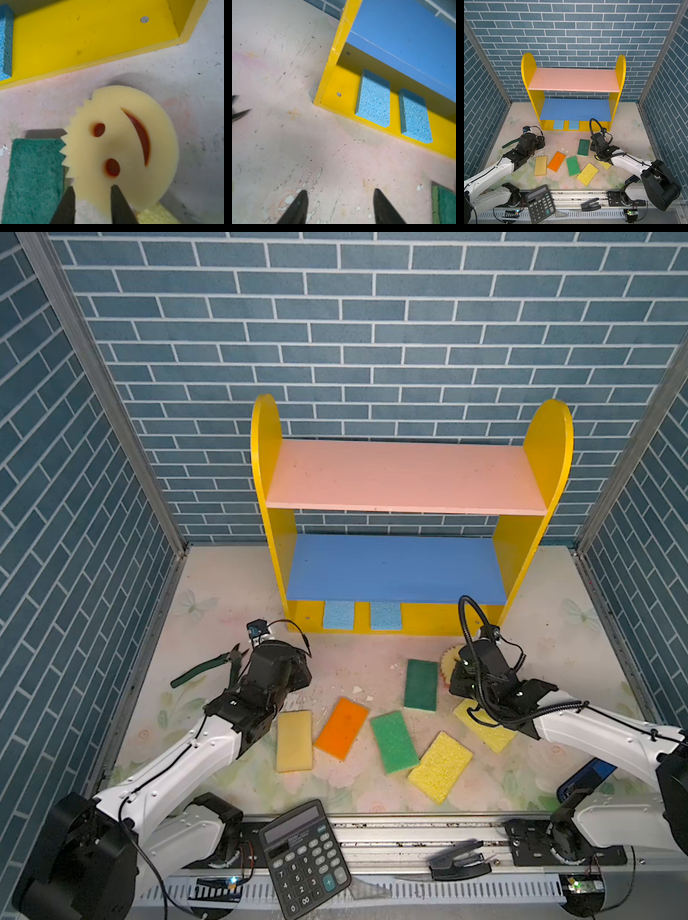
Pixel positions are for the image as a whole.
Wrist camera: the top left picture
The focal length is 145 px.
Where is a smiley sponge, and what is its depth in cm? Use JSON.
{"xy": [122, 144], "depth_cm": 12.7}
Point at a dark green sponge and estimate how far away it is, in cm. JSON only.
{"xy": [33, 182], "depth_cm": 15.8}
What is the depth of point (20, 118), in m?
0.21
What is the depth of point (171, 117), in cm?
15.7
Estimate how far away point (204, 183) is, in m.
0.14
